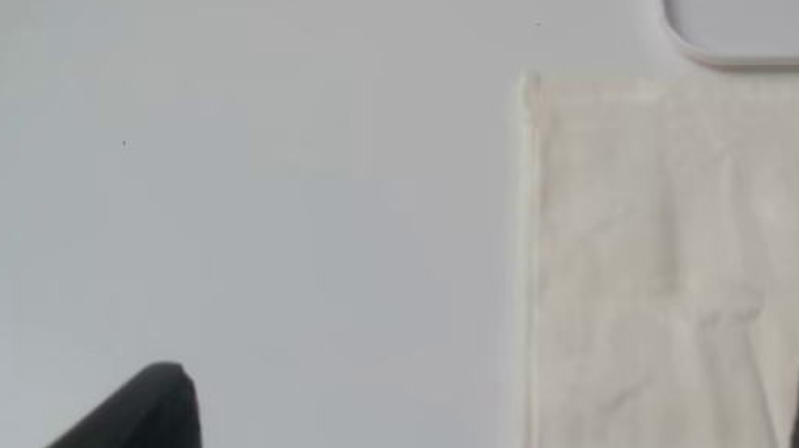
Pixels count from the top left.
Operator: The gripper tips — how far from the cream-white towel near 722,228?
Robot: approx. 338 mm
